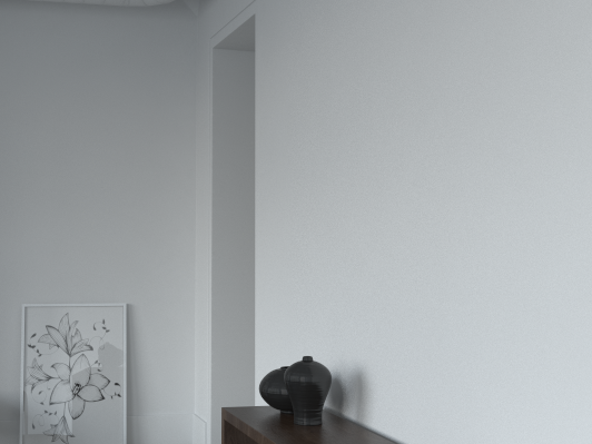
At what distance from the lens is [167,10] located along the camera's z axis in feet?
20.5

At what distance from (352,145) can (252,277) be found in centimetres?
237

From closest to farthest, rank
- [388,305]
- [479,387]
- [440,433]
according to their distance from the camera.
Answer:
[479,387] < [440,433] < [388,305]

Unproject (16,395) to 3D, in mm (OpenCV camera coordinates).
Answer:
(-1690, 1050, 5916)

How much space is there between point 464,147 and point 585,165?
59 centimetres

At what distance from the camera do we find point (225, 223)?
19.5 feet

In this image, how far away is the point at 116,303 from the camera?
609 cm

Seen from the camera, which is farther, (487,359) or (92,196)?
(92,196)

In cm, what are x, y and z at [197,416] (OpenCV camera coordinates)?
(-61, 120, 616)

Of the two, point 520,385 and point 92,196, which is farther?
point 92,196

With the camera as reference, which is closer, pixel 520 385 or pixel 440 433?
pixel 520 385

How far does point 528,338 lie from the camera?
2.61m

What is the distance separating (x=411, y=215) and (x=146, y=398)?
3.38 m

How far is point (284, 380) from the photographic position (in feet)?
11.7

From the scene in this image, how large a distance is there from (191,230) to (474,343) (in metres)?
3.62

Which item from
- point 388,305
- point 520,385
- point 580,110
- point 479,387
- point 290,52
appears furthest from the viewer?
point 290,52

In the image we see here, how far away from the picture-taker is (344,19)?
151 inches

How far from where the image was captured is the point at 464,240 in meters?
2.92

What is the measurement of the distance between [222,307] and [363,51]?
8.66 feet

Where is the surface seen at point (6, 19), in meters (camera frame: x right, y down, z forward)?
(-1.80, -1.25, 5.93)

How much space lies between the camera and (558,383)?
2483 mm

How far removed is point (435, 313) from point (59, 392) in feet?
11.4

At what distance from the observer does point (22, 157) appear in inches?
234
